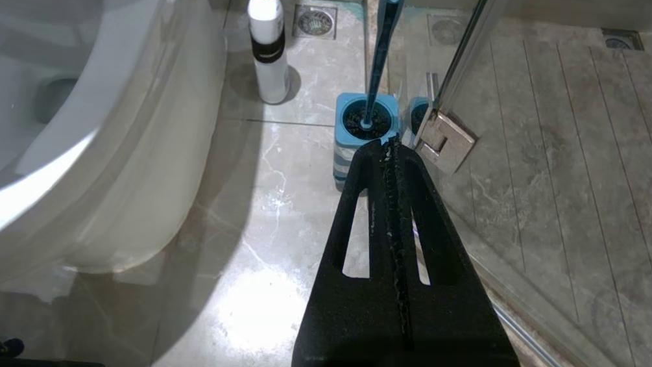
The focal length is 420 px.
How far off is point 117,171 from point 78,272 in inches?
14.60

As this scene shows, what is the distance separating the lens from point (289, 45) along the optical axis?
90.9cm

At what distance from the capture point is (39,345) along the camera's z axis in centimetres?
65.9

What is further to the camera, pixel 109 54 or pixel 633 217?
pixel 633 217

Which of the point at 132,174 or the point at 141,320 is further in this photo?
the point at 141,320

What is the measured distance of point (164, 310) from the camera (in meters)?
0.681

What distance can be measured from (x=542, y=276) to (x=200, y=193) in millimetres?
615

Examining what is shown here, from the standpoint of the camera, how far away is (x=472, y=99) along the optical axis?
0.421 m

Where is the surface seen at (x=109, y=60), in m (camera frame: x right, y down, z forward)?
(-0.201, -0.115, 0.392)

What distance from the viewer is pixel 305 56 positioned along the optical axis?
900 mm

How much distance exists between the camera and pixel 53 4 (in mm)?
531

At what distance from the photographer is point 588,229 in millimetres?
741

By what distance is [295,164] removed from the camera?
2.602 ft

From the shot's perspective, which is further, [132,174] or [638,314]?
[638,314]

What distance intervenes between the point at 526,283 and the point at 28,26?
2.718ft

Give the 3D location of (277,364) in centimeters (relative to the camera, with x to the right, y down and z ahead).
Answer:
(-7.5, 27.9, 64.8)

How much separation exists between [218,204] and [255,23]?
0.316 meters

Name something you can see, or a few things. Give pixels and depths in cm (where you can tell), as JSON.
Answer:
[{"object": "toilet brush", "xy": [381, 45]}, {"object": "cleaner", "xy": [268, 38], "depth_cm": 68.8}]
